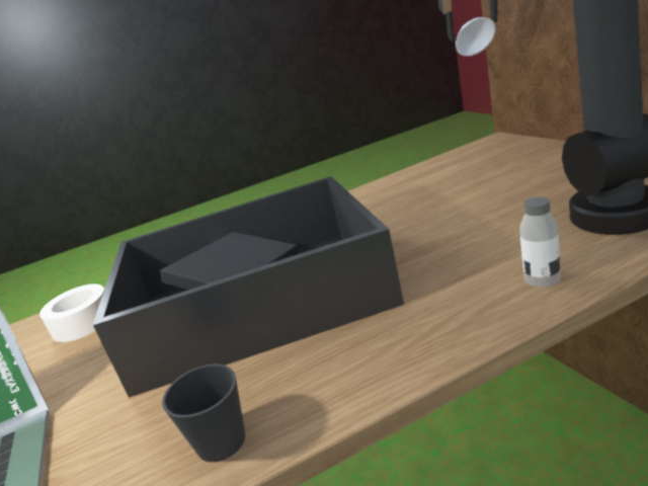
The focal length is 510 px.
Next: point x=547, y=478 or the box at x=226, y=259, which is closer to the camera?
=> the box at x=226, y=259
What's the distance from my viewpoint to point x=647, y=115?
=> approximately 760 mm
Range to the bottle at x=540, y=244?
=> approximately 674 mm
